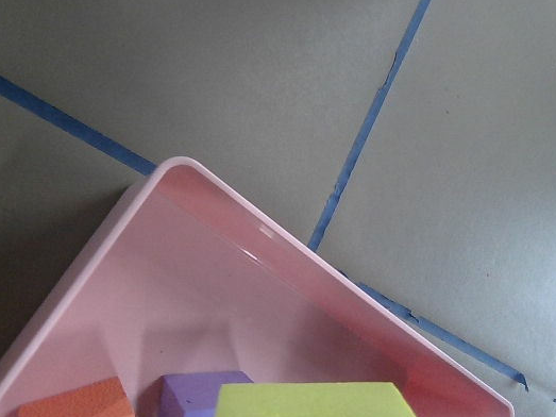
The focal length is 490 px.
Pixel x=4, y=150 is it farther from camera than pixel x=466, y=77? Write 1 for yes and 0 for no.
=> 0
From this vantage point, how far off is pixel x=540, y=163? Report lengths in inches. Round it. Reply in plain English.
=> It's 18 inches away.
How far apart, point to point, are pixel x=46, y=120 and pixel x=475, y=257? Report lengths in inches. Round it. Reply in plain English.
=> Looks like 13 inches.
